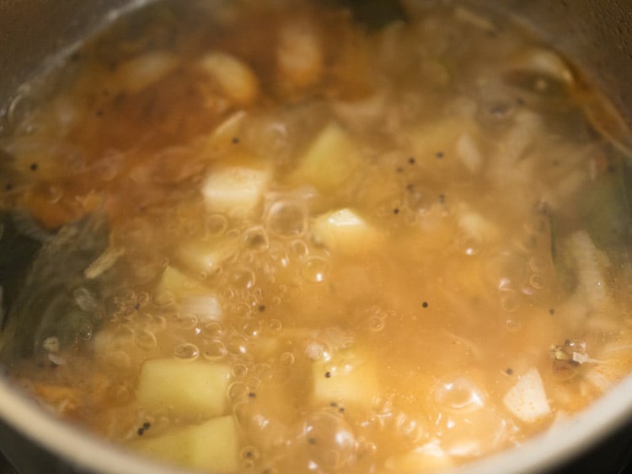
Looking at this picture, how long is the pale yellow cube near (196, 446) in centimetres? Format: JSON
Answer:
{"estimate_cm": 2.7}
